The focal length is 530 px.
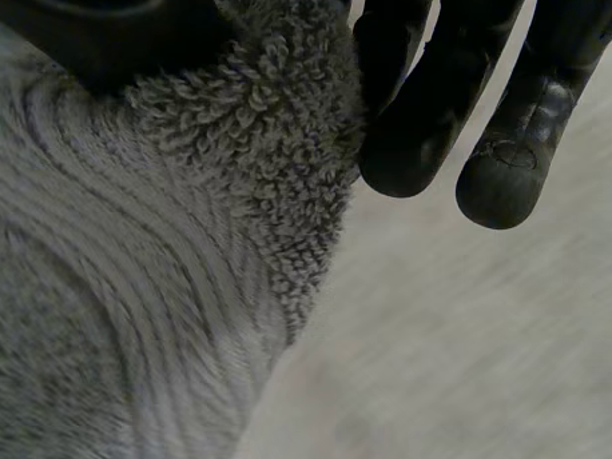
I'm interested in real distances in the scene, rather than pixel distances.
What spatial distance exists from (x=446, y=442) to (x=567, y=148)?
320 mm

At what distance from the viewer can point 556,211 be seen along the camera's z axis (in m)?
0.511

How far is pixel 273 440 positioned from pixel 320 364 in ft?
0.319

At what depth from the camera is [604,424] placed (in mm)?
496

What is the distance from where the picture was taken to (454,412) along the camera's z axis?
527 mm

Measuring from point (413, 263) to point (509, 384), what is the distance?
15.4 centimetres

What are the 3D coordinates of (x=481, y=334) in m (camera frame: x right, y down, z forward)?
(0.178, 0.106, 0.524)

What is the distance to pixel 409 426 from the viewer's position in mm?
537

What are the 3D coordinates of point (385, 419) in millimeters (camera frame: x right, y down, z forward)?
(83, 197, 542)

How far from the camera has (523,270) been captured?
51.7 centimetres

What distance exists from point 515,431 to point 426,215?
0.233m

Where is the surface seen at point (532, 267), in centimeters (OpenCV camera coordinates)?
(22.6, 3.8, 51.5)

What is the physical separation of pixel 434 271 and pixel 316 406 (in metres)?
0.189

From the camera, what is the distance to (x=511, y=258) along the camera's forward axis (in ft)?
1.704

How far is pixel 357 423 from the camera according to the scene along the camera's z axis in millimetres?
547

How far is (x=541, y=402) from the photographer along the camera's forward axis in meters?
0.508

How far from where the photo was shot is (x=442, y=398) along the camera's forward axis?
530mm

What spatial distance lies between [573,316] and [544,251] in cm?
7.0
